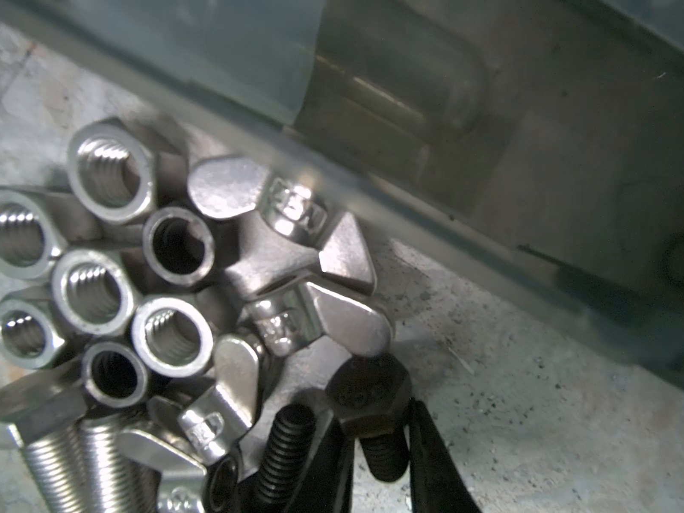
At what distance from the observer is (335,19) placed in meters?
0.074

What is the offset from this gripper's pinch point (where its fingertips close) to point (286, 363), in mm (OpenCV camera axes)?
(-29, -17, 4)

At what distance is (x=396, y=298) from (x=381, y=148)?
0.136ft

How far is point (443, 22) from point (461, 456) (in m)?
0.123

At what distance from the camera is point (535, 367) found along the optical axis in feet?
0.278

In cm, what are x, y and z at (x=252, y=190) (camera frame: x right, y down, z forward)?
(-2.2, -1.6, 7.7)

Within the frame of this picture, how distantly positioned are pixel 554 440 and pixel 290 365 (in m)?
0.090

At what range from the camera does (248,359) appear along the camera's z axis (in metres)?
0.082

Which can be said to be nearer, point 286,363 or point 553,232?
point 553,232

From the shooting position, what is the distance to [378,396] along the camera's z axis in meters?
0.077

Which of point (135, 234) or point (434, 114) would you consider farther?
point (135, 234)

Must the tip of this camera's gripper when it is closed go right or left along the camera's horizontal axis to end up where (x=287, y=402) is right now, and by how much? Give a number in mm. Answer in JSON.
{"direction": "left", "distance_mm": 29}

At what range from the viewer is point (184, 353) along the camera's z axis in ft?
0.302

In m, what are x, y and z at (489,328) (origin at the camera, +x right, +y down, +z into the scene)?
(0.046, 0.021, 0.085)

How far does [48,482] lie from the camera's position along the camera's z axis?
0.324ft

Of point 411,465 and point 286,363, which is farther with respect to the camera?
point 286,363

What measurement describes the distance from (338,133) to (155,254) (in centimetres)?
5.8

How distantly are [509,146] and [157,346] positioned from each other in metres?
0.112

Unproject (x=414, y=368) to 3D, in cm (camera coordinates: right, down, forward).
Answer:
(2.4, 3.4, 9.1)

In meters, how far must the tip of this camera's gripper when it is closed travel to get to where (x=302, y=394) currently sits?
0.025

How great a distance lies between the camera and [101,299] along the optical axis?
0.306ft

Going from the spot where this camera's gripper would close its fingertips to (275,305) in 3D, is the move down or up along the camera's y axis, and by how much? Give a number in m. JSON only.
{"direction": "up", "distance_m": 0.038}

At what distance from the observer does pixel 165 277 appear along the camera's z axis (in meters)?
0.085

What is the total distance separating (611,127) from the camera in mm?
67

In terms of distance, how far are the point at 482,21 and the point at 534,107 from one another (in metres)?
0.025
